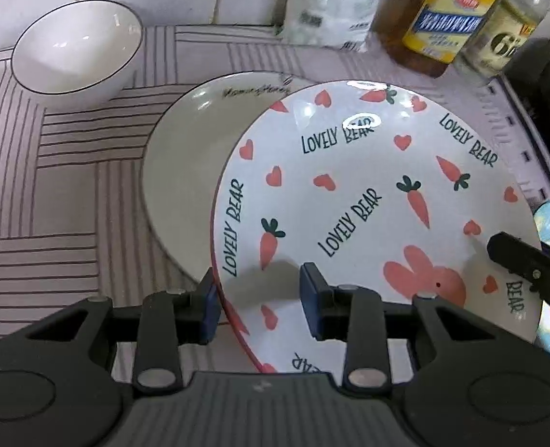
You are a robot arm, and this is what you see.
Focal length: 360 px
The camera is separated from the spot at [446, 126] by 208 mm.
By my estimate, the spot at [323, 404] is 57 mm from the camera.
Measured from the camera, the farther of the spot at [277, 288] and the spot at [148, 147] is the spot at [148, 147].
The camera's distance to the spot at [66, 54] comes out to 267 mm.
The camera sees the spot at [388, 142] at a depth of 210 mm.
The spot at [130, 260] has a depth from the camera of 254 mm.
